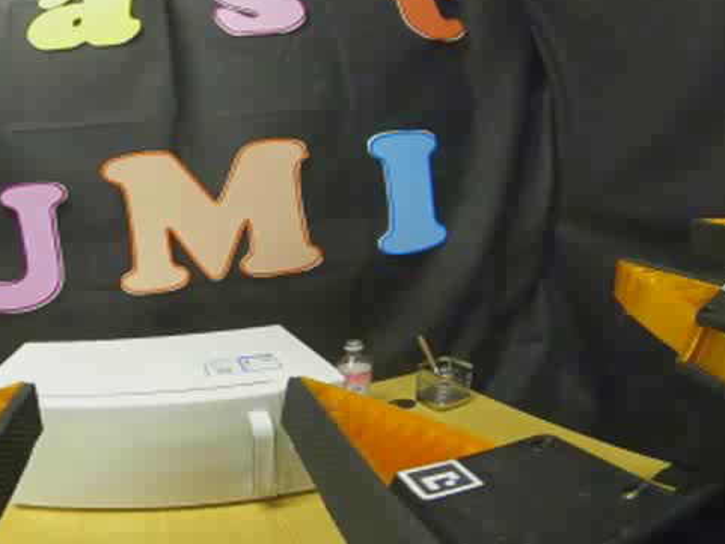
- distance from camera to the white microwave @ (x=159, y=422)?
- 390 mm
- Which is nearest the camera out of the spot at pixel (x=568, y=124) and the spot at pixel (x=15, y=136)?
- The spot at pixel (x=15, y=136)
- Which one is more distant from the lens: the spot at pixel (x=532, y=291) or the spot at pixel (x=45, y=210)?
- The spot at pixel (x=532, y=291)
